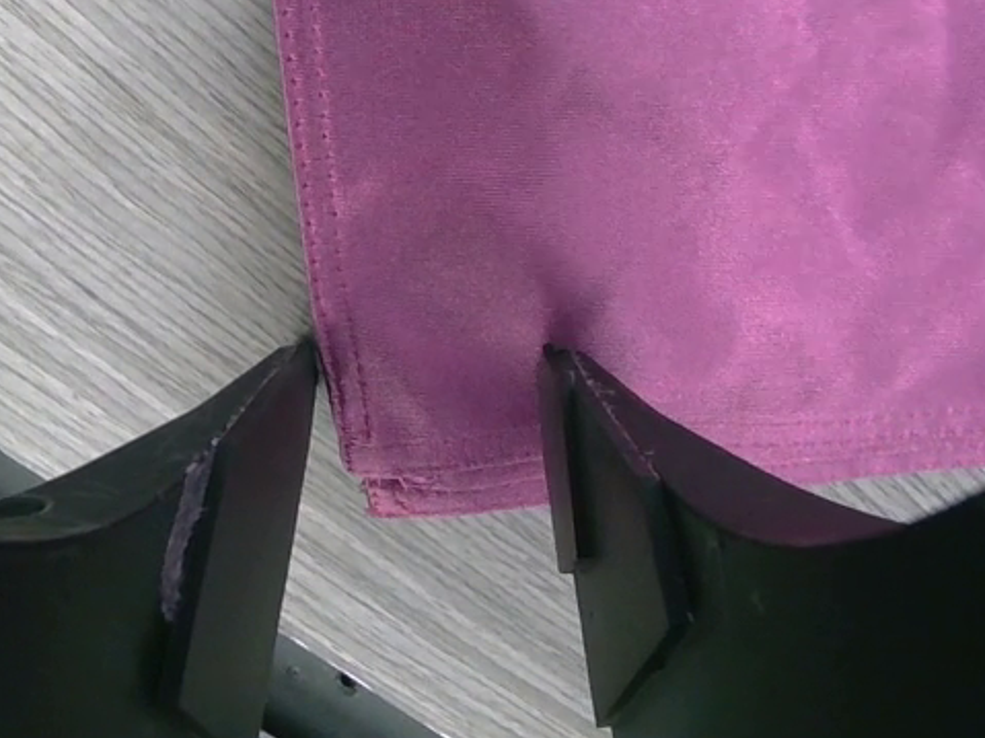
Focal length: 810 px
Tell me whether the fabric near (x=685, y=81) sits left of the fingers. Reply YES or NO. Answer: NO
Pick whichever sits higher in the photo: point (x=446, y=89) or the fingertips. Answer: Point (x=446, y=89) is higher in the photo.
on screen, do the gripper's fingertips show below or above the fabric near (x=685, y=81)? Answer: In the picture, the gripper's fingertips are below the fabric near (x=685, y=81).
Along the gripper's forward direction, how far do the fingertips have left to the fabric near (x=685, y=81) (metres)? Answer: 0.03 metres or so.
